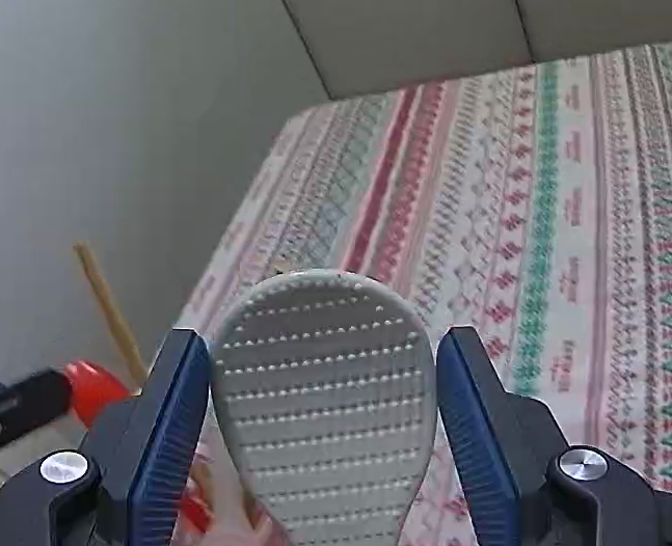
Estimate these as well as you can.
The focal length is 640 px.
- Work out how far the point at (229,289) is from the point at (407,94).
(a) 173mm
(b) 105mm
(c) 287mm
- (c) 287mm
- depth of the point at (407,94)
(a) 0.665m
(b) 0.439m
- (a) 0.665m
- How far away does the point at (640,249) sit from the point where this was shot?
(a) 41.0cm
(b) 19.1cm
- (a) 41.0cm
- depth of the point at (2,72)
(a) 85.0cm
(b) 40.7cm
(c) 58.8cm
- (c) 58.8cm
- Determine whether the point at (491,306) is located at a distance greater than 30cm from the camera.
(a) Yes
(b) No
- (a) Yes
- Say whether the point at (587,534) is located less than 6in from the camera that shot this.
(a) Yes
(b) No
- (a) Yes
